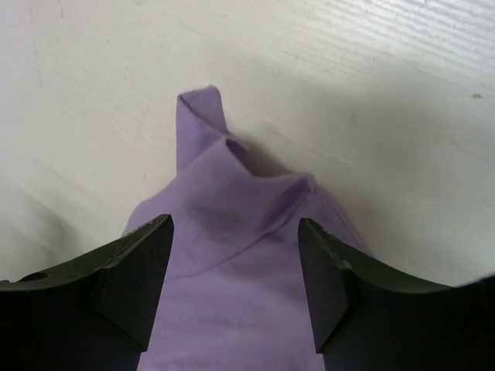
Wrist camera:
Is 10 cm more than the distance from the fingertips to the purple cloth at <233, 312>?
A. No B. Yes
A

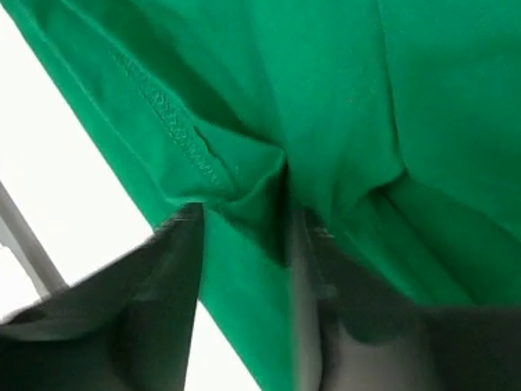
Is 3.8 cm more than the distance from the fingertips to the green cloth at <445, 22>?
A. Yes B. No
B

